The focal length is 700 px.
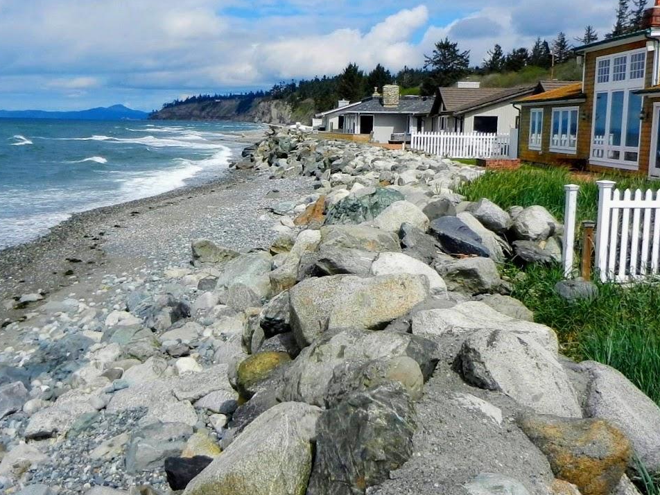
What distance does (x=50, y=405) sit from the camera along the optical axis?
25.7 feet

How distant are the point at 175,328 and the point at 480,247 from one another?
435 cm

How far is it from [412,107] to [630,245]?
4862cm

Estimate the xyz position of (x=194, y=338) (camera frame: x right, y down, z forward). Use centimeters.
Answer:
(-184, 123, 944)

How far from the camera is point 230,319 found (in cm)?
978

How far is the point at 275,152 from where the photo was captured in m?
47.5

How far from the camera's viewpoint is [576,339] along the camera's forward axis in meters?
7.02

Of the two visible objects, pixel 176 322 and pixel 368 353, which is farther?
pixel 176 322

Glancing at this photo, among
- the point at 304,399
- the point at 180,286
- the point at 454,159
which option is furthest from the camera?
the point at 454,159

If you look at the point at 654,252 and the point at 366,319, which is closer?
the point at 366,319

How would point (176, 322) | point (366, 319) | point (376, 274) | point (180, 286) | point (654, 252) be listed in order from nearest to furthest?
point (366, 319) → point (376, 274) → point (654, 252) → point (176, 322) → point (180, 286)

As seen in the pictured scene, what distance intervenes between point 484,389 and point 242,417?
1.96m

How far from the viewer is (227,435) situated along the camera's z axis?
5.57m

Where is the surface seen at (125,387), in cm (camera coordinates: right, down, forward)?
(-234, 161, 792)

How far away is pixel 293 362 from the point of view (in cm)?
573

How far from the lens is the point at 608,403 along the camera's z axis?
4.97 m

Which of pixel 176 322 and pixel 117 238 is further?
pixel 117 238

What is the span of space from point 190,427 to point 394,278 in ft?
7.47

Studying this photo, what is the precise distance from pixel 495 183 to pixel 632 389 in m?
8.94

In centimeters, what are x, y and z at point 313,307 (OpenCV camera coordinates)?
(-16, 55, 648)

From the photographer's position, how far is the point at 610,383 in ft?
16.9

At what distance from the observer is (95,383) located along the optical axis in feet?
27.5

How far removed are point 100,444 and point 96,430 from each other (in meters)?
0.34
